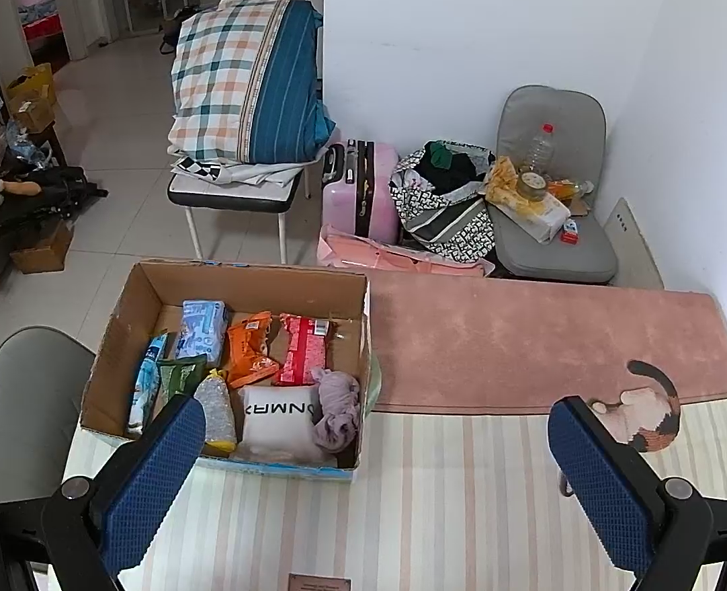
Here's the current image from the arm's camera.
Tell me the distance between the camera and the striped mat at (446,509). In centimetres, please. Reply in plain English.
It's 44.7 cm away.
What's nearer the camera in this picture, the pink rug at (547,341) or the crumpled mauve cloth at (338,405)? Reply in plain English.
I'd say the crumpled mauve cloth.
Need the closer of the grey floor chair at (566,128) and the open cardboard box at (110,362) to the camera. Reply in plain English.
Should be the open cardboard box.
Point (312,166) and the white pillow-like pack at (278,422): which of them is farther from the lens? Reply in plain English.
Point (312,166) is more distant.
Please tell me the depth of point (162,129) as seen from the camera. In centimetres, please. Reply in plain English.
I'd say 201.4 cm.
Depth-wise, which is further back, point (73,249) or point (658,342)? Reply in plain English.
Point (73,249) is the more distant one.
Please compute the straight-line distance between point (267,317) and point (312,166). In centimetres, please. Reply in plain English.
Just about 89.6 cm.
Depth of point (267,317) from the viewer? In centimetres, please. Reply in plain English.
About 54.4 cm.
